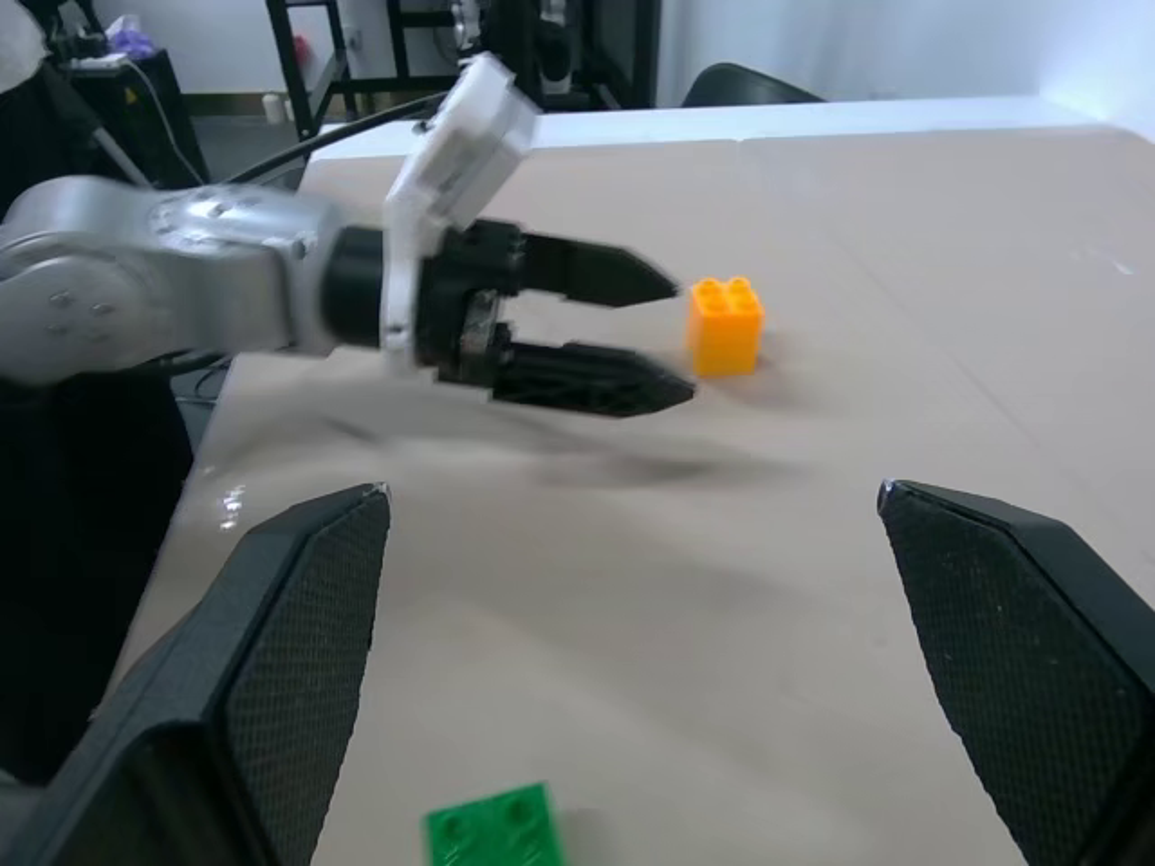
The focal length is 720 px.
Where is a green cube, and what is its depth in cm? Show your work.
Location: (493, 834)
Opposite edges: (425, 824), (554, 824)
Span in pixels = 554 − 425 = 129 px
Actual span ≈ 3.1 cm
Depth = focal length × actual span / span in pixels = 720 × 3.1 / 129 = 17.3 cm
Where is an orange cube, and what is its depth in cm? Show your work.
Location: (728, 325)
Opposite edges: (726, 280), (726, 376)
Span in pixels = 376 − 280 = 96 px
Actual span ≈ 4.9 cm
Depth = focal length × actual span / span in pixels = 720 × 4.9 / 96 = 36.8 cm
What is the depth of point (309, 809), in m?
0.071
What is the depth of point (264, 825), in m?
0.063
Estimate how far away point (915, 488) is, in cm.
9.4
